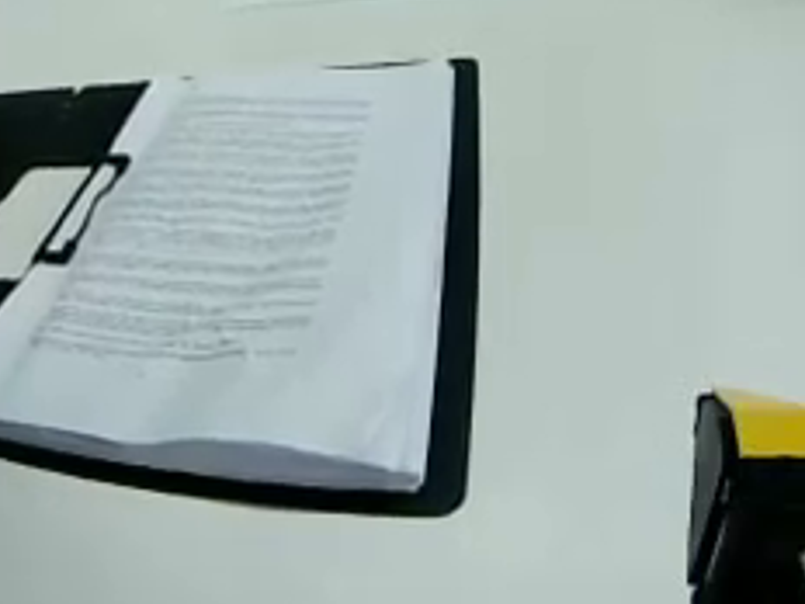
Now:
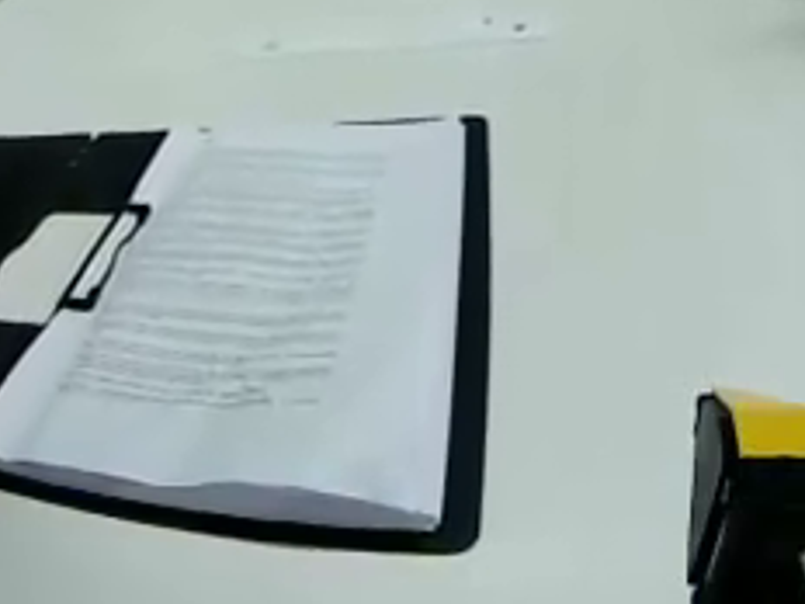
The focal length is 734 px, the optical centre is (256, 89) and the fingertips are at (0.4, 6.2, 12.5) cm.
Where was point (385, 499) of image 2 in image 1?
[366, 457]
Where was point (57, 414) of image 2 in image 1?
[28, 371]
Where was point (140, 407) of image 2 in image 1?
[113, 362]
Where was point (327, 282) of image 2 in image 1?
[309, 228]
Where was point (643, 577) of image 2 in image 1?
[643, 544]
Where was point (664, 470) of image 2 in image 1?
[663, 427]
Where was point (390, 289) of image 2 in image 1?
[373, 235]
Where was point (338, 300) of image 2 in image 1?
[319, 246]
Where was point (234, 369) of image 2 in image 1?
[209, 320]
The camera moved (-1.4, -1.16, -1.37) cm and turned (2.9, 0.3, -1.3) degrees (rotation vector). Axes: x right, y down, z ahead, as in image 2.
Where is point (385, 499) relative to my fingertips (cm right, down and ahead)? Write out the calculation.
Match in image 1: (366, 457)
Lens distortion: too large to triangulate
Depth: about 23.8 cm
Right of the camera: about 4.8 cm
Down from the camera: about 15.2 cm
Offset = (right, down, depth) - fingertips = (4.8, 15.2, 23.8) - (0.4, 6.2, 12.5) = (4.4, 9.0, 11.3) cm
Is that point where the fingertips would close? no
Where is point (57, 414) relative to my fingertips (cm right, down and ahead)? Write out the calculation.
Match in image 1: (28, 371)
Lens distortion: large, but it has little effect on this depth
Corrected for the turn = (28, 371) rotated by (-2.9, -0.3, 1.3) degrees = (12, 410)
Disparity in x = 12 - 57 = -45 px
Pixels from centre = 12 - 256 = -244 px
Depth = (focal length * move right - pixels from centre * move ahead) / disparity = (734 * (-1.4) - (-244) * (-1.37)) / (-45) = (-1027.6 - 334.28) / (-45) = -1361.88 / (-45) = 30.3 cm
Right of the camera: about -9.1 cm
Down from the camera: about 14.8 cm
Offset = (right, down, depth) - fingertips = (-9.1, 14.8, 30.3) - (0.4, 6.2, 12.5) = (-9.5, 8.6, 17.8) cm
Is that point where the fingertips would close? no
